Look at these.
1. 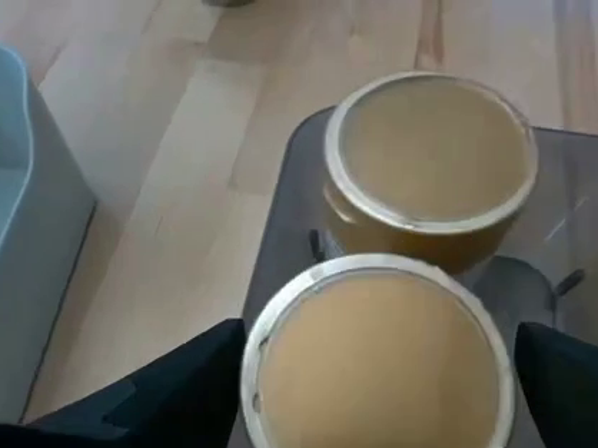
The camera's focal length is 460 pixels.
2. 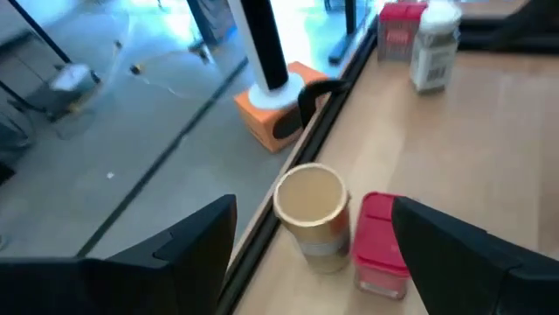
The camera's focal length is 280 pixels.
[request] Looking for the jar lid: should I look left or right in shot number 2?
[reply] right
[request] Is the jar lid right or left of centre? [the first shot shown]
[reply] right
